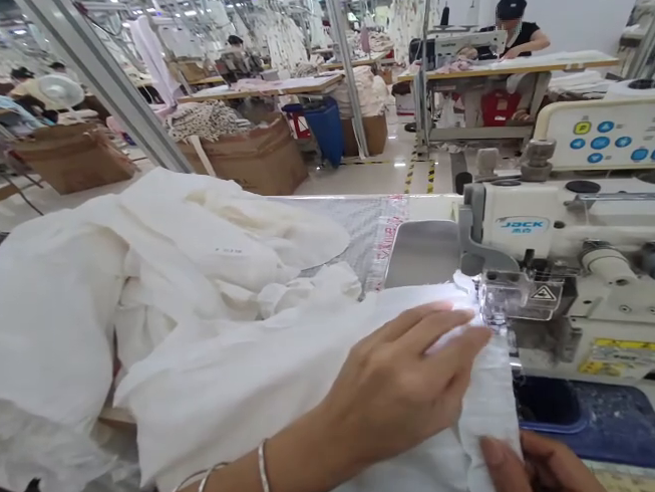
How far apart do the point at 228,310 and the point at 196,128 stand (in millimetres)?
1648

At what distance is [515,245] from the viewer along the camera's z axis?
203 mm

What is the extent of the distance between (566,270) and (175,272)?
1.339 ft

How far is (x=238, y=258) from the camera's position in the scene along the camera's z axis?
43.4 cm

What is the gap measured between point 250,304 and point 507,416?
303mm

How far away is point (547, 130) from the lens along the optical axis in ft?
0.674

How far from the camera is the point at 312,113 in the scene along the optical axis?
1946 mm

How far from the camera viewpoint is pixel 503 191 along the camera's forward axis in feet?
0.608

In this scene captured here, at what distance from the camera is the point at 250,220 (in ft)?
1.698

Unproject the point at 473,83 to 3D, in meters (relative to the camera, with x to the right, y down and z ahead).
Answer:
(0.900, -1.335, 1.720)

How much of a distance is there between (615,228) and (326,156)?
2.249 meters

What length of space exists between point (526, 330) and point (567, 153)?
197 millimetres

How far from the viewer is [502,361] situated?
0.221 meters

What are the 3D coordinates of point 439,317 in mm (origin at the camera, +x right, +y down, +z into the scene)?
(78, 64, 214)

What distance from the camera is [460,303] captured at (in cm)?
25.3

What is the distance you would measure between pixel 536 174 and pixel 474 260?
0.301ft

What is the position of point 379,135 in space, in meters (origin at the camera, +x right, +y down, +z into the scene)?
(0.426, -1.198, 2.427)

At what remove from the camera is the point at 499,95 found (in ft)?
6.897
